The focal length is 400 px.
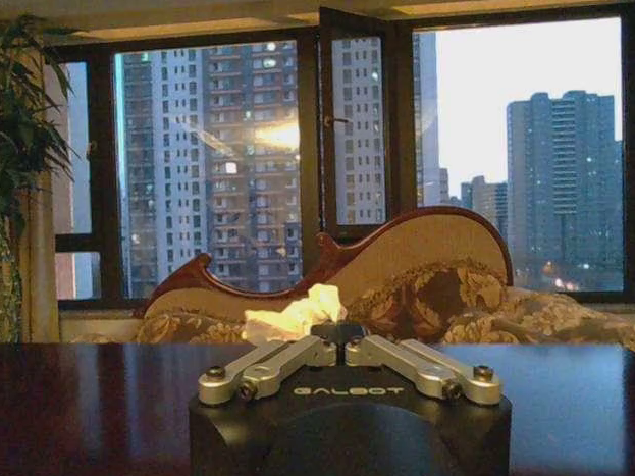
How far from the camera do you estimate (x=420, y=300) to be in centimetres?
142.6

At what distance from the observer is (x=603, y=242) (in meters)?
2.365

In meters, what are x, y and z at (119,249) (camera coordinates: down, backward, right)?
(0.073, -2.596, -1.287)

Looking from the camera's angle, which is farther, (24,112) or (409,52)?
(409,52)

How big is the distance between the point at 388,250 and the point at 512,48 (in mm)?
1623

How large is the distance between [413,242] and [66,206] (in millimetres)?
2266

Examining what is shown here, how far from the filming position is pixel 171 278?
1806 mm

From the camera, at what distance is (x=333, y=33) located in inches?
90.04

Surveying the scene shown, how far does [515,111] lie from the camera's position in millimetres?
2382

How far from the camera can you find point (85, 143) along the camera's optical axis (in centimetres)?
257.6

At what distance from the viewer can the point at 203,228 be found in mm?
2571

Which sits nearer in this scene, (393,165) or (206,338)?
(206,338)

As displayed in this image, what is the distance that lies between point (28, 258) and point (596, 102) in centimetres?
347.0

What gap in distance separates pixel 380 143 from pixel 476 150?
57.8 cm

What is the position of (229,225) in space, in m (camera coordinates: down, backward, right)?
(-0.079, -2.559, -0.556)

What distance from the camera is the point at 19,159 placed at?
179.0 centimetres

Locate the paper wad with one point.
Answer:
(294,316)
